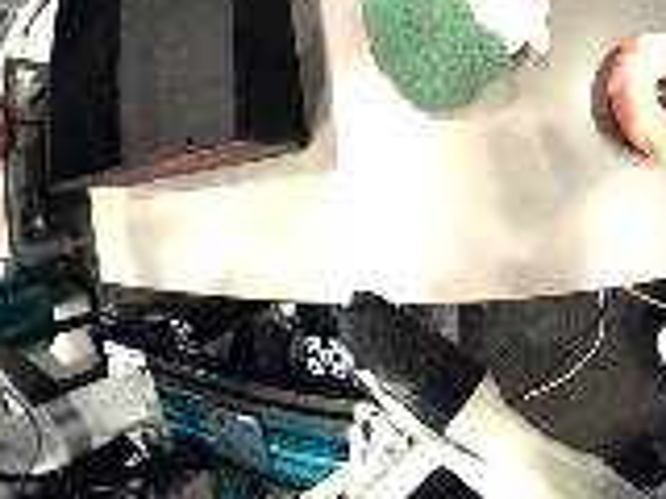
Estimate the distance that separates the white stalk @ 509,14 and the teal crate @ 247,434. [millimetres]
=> About 544 millimetres
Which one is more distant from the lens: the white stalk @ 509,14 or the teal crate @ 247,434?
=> The teal crate
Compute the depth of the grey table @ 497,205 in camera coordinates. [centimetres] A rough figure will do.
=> About 28 centimetres
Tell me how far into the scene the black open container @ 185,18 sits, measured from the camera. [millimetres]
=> About 354 millimetres
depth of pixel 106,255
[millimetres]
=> About 540 millimetres
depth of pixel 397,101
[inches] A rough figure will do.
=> About 12 inches
